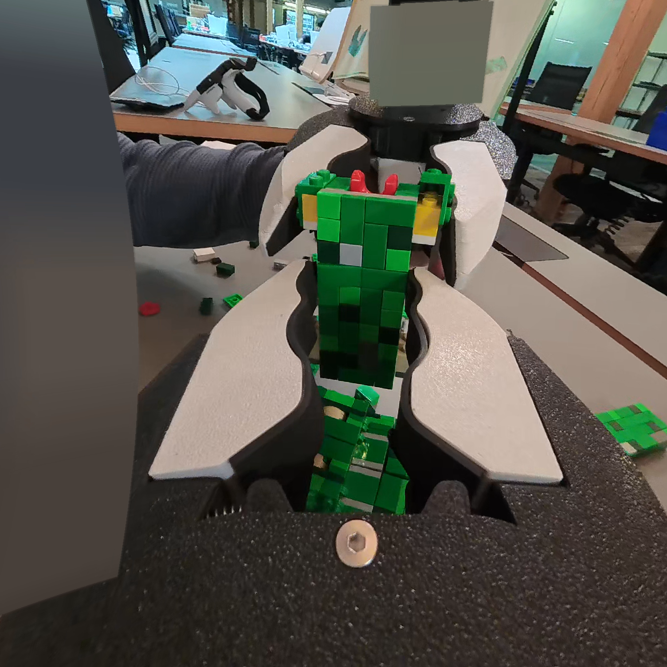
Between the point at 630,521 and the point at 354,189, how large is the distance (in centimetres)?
10.5

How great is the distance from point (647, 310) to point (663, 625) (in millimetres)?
518

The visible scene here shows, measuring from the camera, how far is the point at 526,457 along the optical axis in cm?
6.5

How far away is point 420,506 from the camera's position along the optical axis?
203 mm

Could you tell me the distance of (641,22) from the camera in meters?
1.84

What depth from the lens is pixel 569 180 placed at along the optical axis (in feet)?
6.55

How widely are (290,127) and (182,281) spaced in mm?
582

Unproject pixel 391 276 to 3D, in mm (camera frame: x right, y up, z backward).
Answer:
(20, 20, -118)

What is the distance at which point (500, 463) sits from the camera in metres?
0.06

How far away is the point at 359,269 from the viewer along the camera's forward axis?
119mm

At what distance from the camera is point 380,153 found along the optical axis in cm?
18.1

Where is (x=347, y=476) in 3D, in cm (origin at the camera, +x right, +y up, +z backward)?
(0.8, -6.7, -18.2)

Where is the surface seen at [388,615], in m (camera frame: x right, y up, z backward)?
(0.007, -0.033, -0.047)

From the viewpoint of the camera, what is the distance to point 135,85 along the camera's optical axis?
879 mm

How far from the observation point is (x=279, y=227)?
0.13 metres

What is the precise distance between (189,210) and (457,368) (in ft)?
0.94

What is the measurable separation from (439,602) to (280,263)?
0.38 metres

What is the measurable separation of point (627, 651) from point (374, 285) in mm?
97
